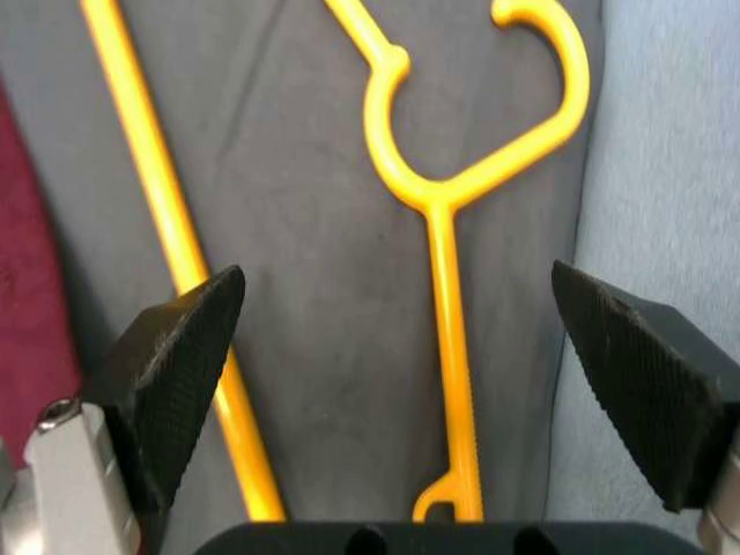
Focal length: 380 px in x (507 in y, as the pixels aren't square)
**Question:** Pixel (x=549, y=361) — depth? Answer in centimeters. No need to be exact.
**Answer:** 18 cm

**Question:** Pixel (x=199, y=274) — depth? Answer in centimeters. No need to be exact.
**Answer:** 14 cm

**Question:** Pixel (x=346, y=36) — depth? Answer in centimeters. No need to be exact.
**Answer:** 17 cm

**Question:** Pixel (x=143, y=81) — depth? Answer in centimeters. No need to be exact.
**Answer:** 15 cm

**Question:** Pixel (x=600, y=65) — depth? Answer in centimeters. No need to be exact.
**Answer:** 20 cm

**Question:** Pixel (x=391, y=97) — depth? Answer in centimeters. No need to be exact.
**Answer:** 17 cm

